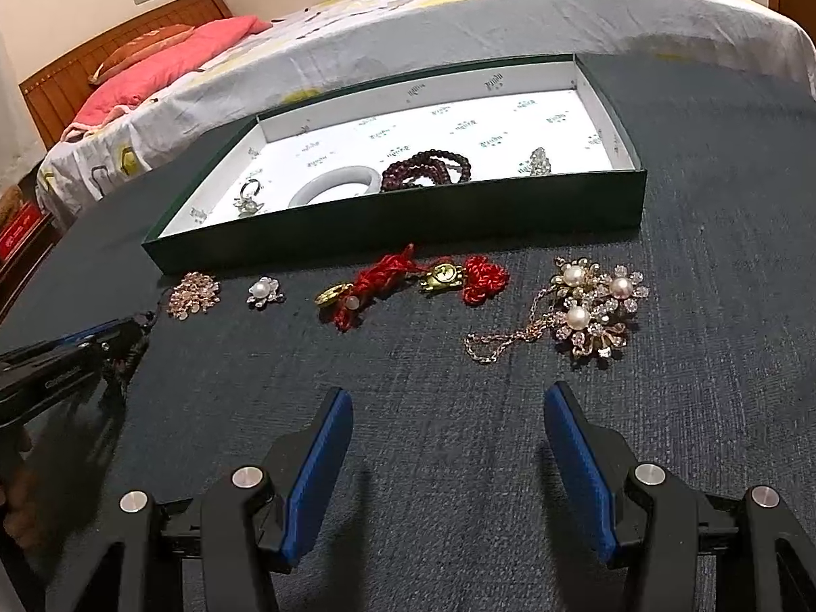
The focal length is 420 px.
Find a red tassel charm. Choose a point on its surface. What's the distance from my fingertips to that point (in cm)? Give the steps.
Where the fingertips would meet: at (452, 406), depth ≈ 12.9 cm
Red tassel charm: at (478, 275), depth ≈ 18.7 cm
Ahead = object depth − fingertip depth = 18.7 − 12.9 = 5.8 cm
Right of the fingertips ≈ 1.2 cm
Down from the fingertips ≈ -4.4 cm
Total distance = √(ahead² + right² + down²) = √(5.8² + 1.2² + (-4.4)²) = 7.4 cm
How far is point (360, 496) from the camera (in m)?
0.133
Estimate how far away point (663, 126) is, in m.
0.267
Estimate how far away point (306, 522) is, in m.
0.070
